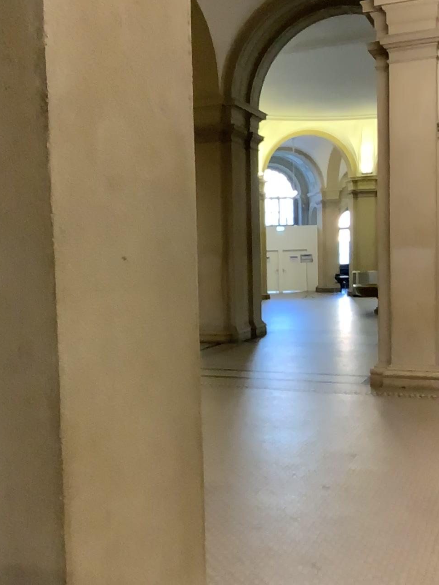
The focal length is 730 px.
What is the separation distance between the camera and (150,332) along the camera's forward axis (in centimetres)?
169

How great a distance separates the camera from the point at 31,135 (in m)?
1.34

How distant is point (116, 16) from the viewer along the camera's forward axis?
1566 millimetres

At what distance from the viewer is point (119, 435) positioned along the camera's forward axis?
1.57m

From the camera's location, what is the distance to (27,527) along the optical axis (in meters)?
1.38

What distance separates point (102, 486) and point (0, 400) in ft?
0.93

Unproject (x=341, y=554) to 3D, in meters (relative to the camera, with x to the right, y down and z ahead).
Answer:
(0.66, 1.41, 3.96)

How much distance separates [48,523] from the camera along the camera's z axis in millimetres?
1374

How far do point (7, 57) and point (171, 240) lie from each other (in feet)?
1.93

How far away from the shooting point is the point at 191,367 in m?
1.87

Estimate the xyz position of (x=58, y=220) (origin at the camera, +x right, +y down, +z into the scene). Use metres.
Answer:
(-0.30, -0.13, 1.35)

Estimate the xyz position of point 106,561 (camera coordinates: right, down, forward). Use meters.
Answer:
(-0.24, 0.56, 1.51)

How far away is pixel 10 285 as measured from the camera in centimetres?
138

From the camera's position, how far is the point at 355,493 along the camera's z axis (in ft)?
16.0
